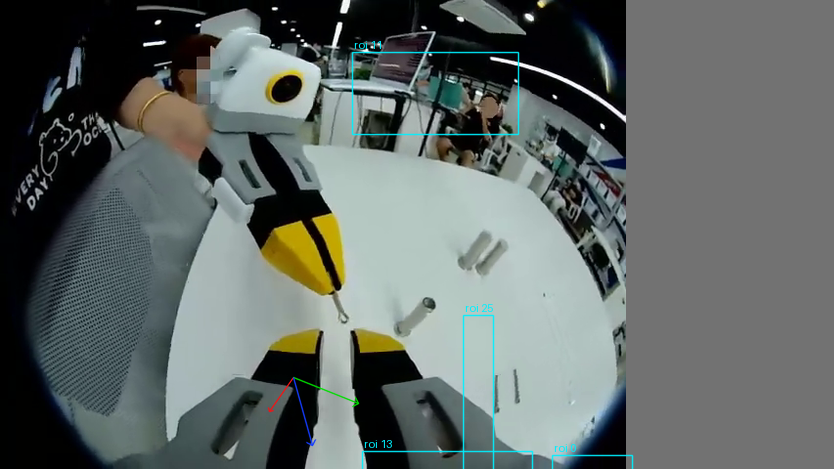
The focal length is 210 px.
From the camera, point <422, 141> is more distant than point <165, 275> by 135.5 centimetres.
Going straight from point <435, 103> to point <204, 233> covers 185.3 centimetres.
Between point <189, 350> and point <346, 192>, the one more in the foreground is point <189, 350>.
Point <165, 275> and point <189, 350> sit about 11.7 centimetres from each other.
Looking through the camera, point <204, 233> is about 26.4 centimetres away.
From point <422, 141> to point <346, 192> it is 166.7 centimetres.
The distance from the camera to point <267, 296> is 21.1 centimetres.
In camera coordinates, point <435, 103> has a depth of 127.2 centimetres.
